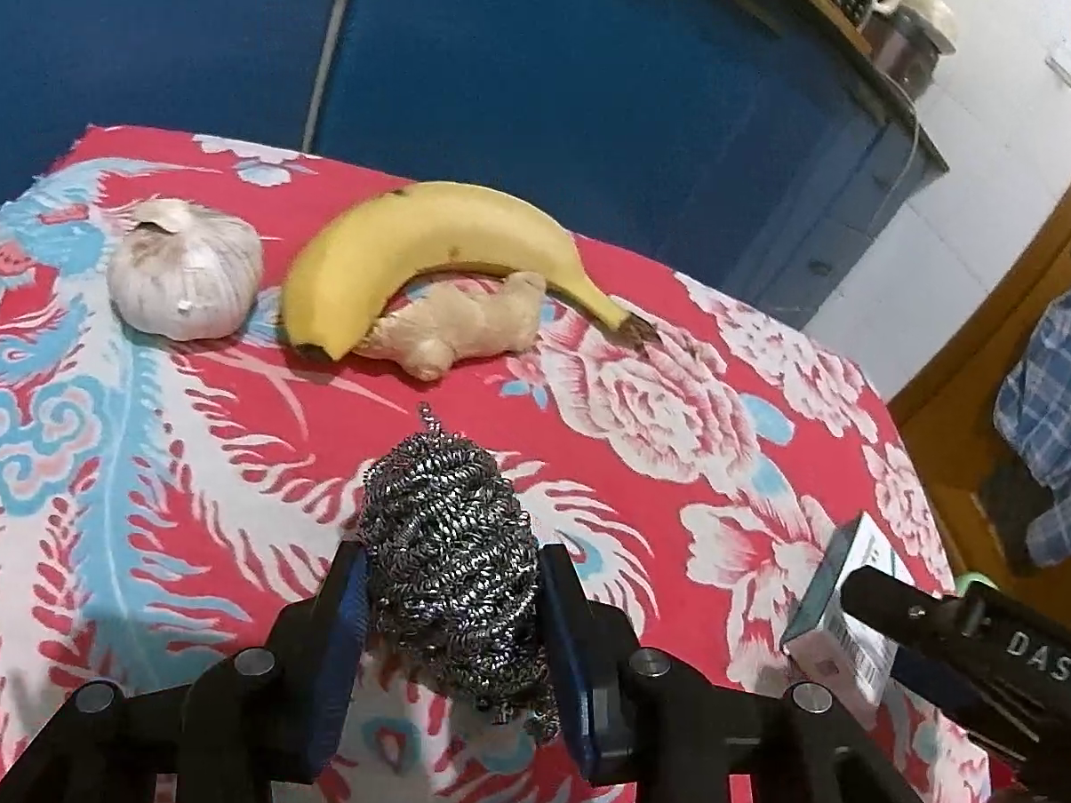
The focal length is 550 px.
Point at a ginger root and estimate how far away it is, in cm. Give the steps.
Pixel: (452, 323)
Edges: (439, 282), (464, 358)
Span in the image = √((464 - 439)² + (358 - 282)²) = 80 px
Real span ≈ 2.8 cm
Distance = focal length · real span / span in the image = 550 · 2.8 / 80 = 19.2 cm
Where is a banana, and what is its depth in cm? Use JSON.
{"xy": [427, 226], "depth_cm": 20.3}
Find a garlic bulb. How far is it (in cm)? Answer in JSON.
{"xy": [186, 274], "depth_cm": 14.7}
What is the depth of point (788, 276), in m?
0.893
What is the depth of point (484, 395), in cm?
19.7
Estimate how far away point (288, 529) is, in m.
0.142
